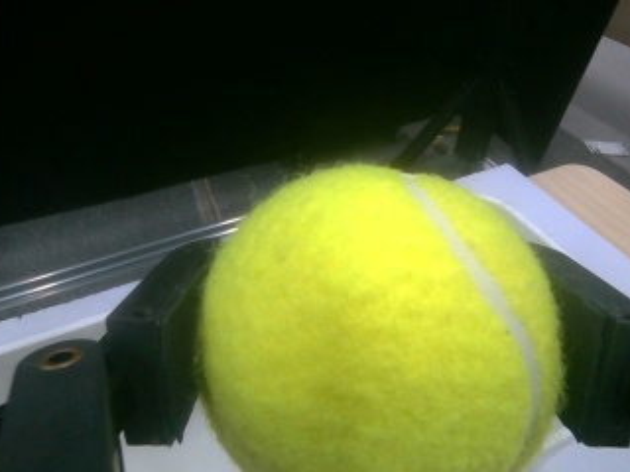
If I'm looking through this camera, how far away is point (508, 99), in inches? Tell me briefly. The distance from the camera to point (508, 99) is 49.1 in.
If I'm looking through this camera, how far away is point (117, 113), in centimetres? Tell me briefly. Point (117, 113) is at a depth of 90.3 cm.
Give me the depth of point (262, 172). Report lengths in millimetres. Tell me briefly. Point (262, 172) appears at a camera distance of 1440 mm.
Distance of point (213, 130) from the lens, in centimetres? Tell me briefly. The camera sees point (213, 130) at a depth of 103.3 cm.
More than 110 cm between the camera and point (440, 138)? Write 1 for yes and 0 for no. 1
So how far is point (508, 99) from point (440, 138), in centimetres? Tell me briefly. The real-world distance between point (508, 99) and point (440, 138) is approximately 36.3 cm.
